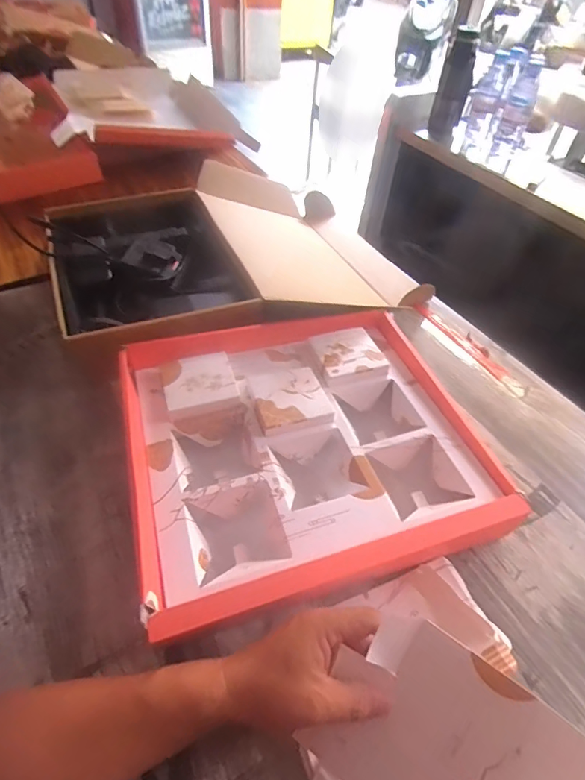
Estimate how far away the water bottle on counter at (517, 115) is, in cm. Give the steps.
Edges: (531, 54), (498, 172)
True size ~ 27.8 cm
Size in the image = sqrt((531 - 498)**2 + (172 - 54)**2) = 123 px
Focal length ~ 440 px
Depth = focal length * true size / size in the image = 440 * 27.8 / 123 = 99.4 cm
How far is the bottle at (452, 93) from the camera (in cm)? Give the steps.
Edges: (470, 27), (437, 141)
True size ~ 30.4 cm
Size in the image = sqrt((470 - 437)**2 + (141 - 27)**2) = 119 px
Depth = focal length * true size / size in the image = 440 * 30.4 / 119 = 112.4 cm
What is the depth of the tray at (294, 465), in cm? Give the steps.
Edges: (140, 618), (528, 503)
True size ~ 47.8 cm
Size in the image = sqrt((528 - 140)**2 + (618 - 503)**2) = 405 px
Depth = focal length * true size / size in the image = 440 * 47.8 / 405 = 51.9 cm
